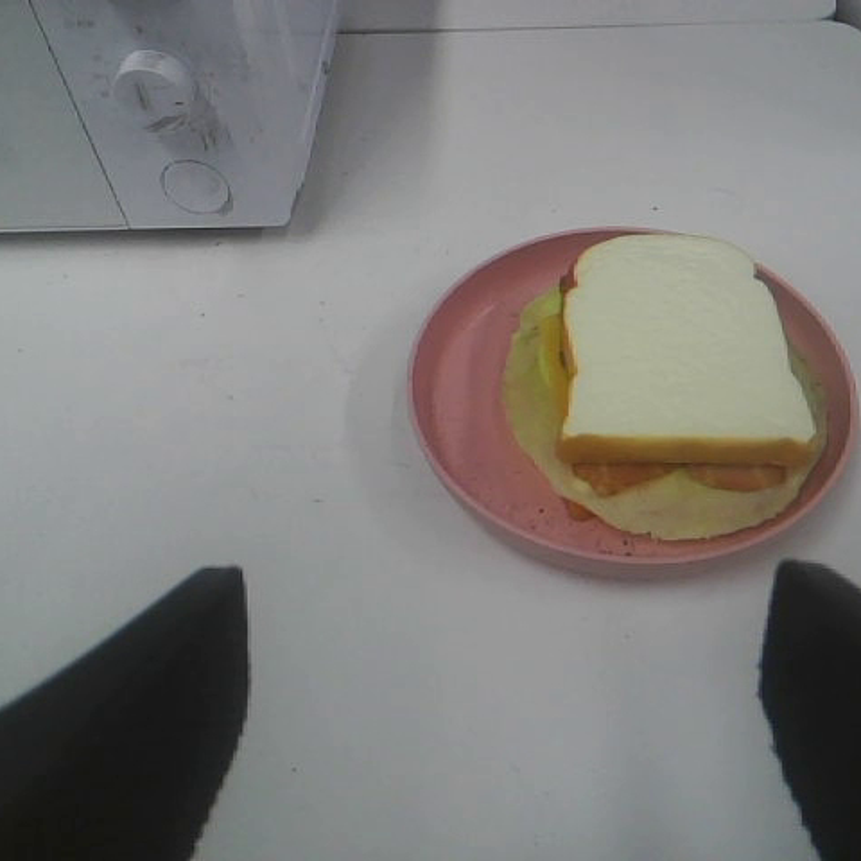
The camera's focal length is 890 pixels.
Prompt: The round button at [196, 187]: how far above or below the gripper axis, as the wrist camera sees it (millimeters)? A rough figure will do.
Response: Up 2 mm

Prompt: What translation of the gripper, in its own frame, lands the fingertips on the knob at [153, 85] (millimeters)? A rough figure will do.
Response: Left 161 mm / up 57 mm / forward 358 mm

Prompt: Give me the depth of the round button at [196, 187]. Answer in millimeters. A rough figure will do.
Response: 497 mm

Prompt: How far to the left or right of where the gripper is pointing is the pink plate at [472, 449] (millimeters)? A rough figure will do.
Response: Left 10 mm

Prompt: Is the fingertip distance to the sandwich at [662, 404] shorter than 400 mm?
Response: Yes

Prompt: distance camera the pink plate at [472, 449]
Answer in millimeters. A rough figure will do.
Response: 432 mm

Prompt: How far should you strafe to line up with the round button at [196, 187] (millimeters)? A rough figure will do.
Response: Left 162 mm

